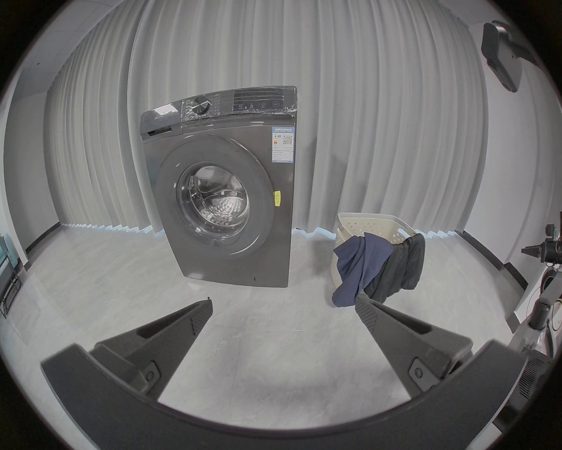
1. Which has the larger depth value, the spot at pixel (142, 267) or the spot at pixel (380, 198)? Format: JSON
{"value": "spot at pixel (380, 198)"}
2. Which has the larger depth value, the spot at pixel (142, 215) or the spot at pixel (252, 191)? Format: JSON
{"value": "spot at pixel (142, 215)"}
3. Which has the larger depth value, the spot at pixel (262, 150) or the spot at pixel (190, 282)? Format: JSON
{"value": "spot at pixel (190, 282)"}
